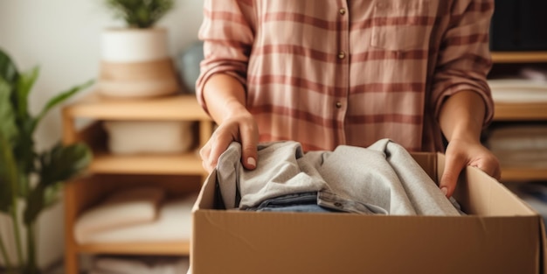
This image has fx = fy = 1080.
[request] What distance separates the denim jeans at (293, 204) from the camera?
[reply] Somewhere near 163.4 centimeters.
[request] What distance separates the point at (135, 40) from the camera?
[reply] Somewhere near 300.2 centimeters.
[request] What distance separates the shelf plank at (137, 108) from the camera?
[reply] Somewhere near 295.7 centimeters.
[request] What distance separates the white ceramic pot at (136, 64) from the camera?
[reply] Somewhere near 300.8 centimeters.
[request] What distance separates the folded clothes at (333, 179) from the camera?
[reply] Somewhere near 171.7 centimeters.
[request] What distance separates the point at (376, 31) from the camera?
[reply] Somewhere near 198.8 centimeters.
